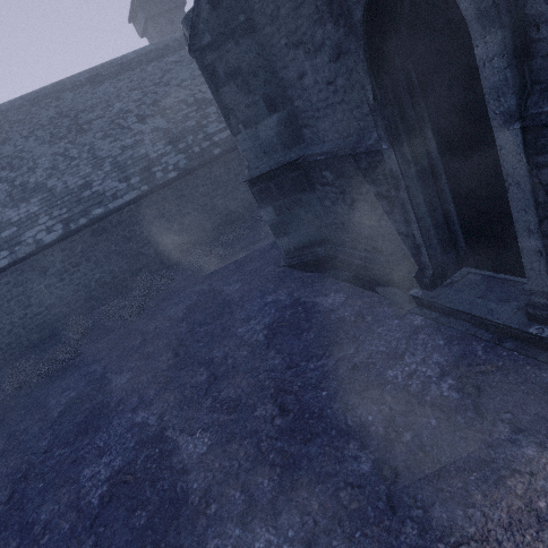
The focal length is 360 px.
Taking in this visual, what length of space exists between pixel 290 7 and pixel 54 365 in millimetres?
9785

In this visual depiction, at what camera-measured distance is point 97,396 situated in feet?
24.2

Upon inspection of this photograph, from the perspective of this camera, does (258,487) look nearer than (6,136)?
Yes

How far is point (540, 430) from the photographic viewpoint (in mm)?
3434

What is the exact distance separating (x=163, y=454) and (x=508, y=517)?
4.02 meters

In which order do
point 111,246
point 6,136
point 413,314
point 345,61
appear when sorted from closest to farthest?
point 345,61 → point 413,314 → point 111,246 → point 6,136

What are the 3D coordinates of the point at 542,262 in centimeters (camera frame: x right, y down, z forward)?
(271, -14, 382)

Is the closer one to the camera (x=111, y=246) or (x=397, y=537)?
(x=397, y=537)

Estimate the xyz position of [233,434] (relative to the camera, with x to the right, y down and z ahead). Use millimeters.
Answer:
(-546, 2101, 4930)

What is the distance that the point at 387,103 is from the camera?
444cm

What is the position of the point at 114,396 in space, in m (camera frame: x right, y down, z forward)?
(-3.12, 2.38, 7.09)

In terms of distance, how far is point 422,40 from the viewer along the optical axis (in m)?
4.04

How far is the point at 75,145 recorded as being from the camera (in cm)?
1429

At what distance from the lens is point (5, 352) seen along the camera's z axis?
1237cm

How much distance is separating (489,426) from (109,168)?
1429 cm

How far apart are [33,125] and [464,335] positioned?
18208 millimetres

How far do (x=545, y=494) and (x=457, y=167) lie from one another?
136 inches

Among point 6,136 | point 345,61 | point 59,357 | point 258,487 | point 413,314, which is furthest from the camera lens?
point 6,136

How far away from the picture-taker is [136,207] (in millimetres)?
13201

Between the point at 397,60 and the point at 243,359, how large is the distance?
496cm

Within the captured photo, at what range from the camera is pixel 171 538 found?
4.02 metres

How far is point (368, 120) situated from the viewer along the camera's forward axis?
5.00 m
